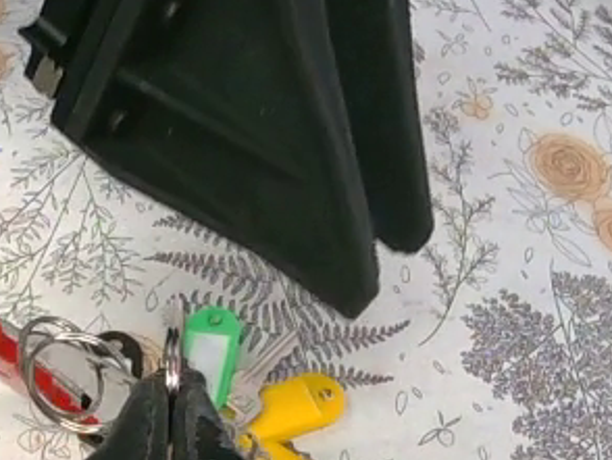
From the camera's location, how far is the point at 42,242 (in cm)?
32.4

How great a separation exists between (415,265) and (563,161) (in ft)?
0.335

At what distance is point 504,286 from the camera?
14.25 inches

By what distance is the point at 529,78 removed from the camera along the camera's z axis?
44.0 centimetres

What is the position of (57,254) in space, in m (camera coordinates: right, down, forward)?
(-0.101, 0.010, 0.323)

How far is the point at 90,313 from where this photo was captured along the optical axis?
31.1cm

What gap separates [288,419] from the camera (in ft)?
0.973

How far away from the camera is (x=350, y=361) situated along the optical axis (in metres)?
0.326

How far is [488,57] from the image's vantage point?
44.2cm

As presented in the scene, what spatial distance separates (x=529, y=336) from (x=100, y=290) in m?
0.177

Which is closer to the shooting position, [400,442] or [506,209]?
[400,442]

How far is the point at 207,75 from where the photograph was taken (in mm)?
182

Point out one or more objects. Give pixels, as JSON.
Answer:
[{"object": "thin keyring", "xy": [175, 340]}]

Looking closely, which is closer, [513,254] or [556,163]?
[513,254]

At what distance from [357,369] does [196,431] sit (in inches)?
8.48

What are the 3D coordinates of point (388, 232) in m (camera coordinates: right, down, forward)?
(0.022, 0.001, 0.229)

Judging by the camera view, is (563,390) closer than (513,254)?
Yes
